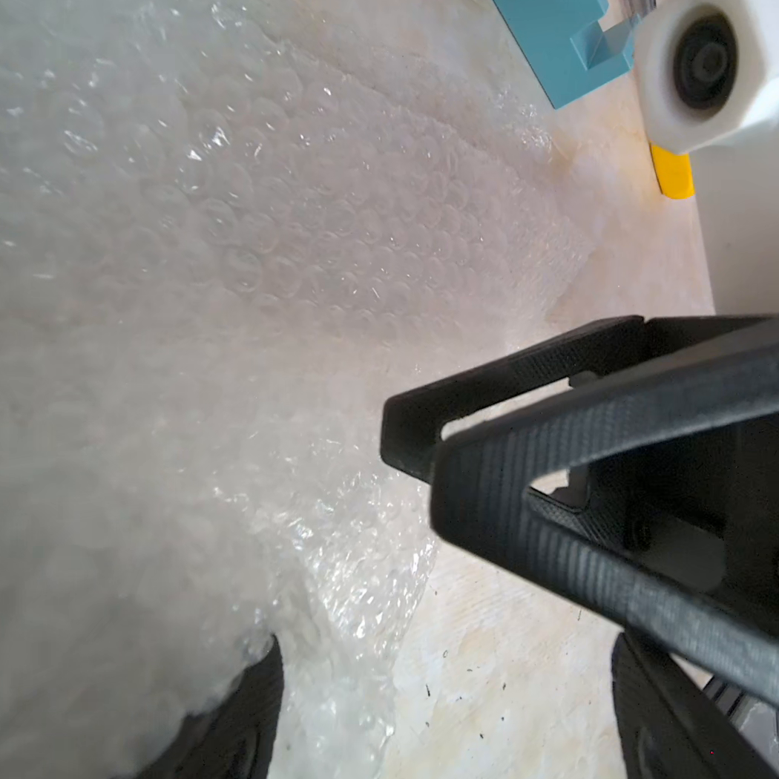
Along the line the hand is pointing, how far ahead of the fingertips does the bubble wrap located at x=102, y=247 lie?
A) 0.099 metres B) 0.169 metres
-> A) 0.099 metres
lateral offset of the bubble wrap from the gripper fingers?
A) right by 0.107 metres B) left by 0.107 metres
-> B) left by 0.107 metres
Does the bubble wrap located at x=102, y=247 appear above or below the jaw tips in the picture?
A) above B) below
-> A) above
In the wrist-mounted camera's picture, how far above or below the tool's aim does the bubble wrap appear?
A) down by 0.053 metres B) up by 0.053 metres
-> B) up by 0.053 metres
